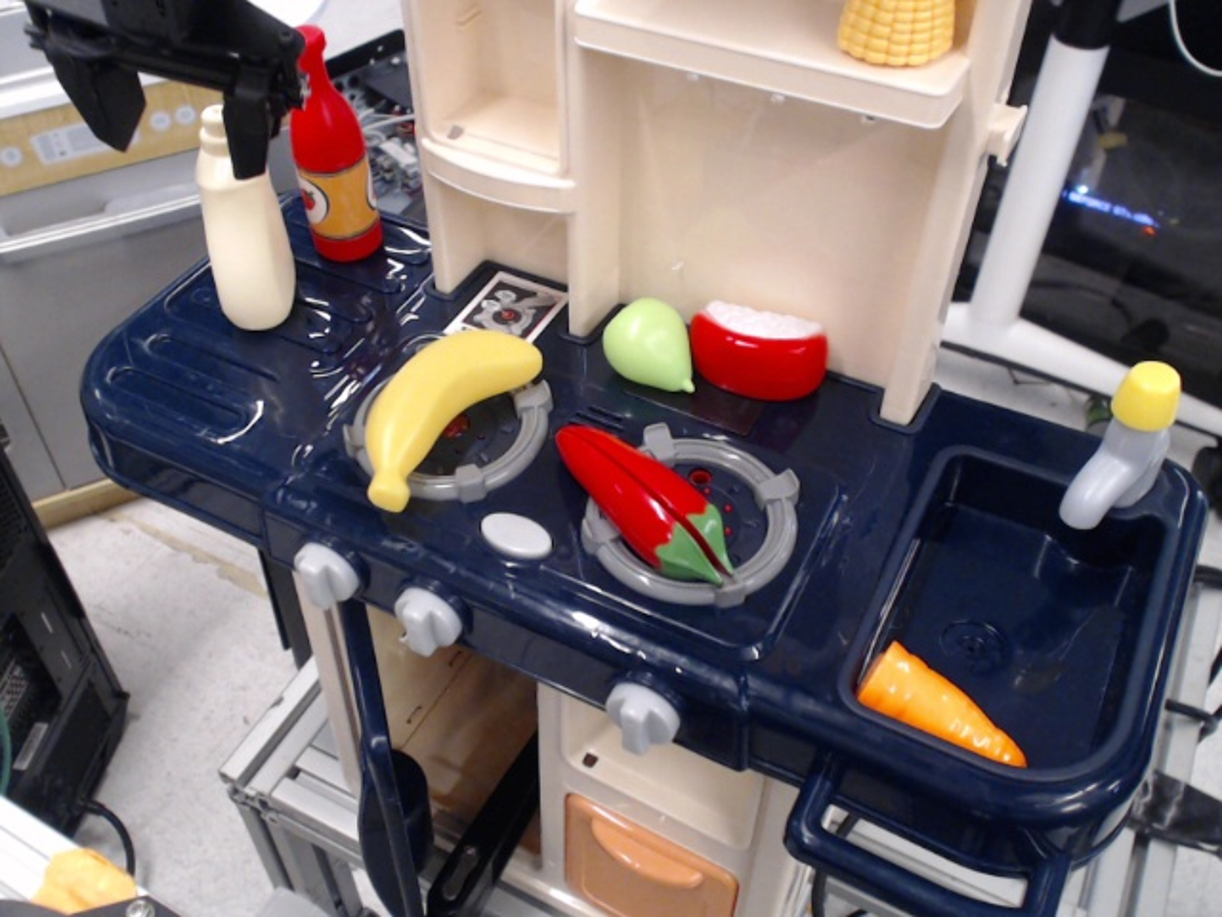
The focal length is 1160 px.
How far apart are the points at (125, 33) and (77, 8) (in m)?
0.02
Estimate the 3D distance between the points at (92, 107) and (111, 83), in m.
0.01
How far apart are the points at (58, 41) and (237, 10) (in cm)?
6.5
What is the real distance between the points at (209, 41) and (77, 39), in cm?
5.1
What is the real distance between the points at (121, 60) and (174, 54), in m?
0.02
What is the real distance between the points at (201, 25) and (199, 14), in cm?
0.4
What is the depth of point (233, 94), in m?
0.42
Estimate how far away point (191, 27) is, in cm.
40.2
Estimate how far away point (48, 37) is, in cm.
42.0
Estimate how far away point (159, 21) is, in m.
0.39
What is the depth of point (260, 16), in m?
0.41
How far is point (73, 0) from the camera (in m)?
0.40
